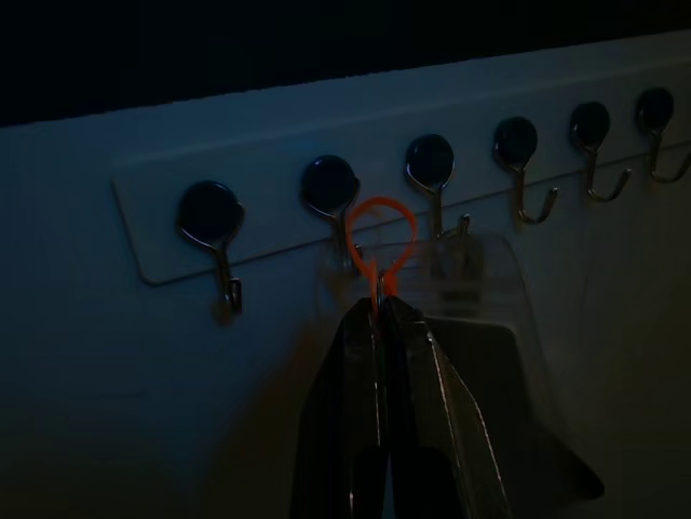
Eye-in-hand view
Seen from the camera, of the spot at (633,254) and the spot at (271,234) the further one is the spot at (633,254).
The camera sees the spot at (582,55) at a depth of 20 cm.
The camera's distance to the spot at (366,344) comes out to 9 cm.
Along the camera's viewing axis, the spot at (620,183) is 22 cm out.
From the lens, the spot at (234,239) is about 16 cm away.
